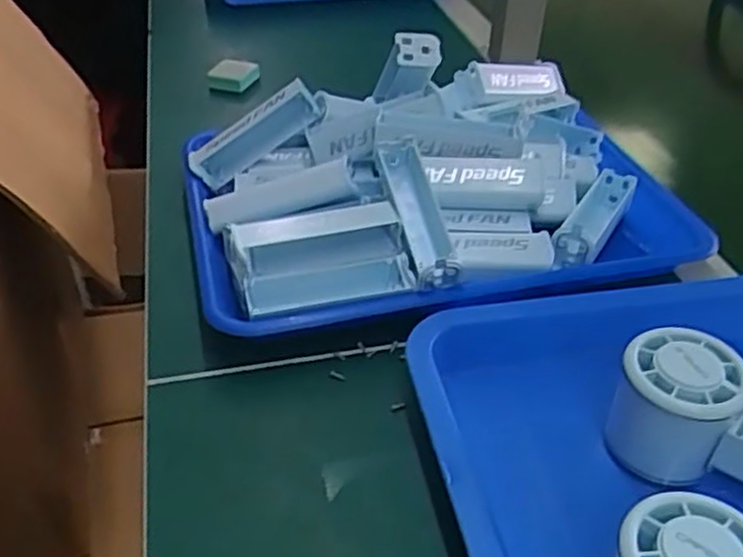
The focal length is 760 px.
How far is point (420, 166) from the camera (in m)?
0.483
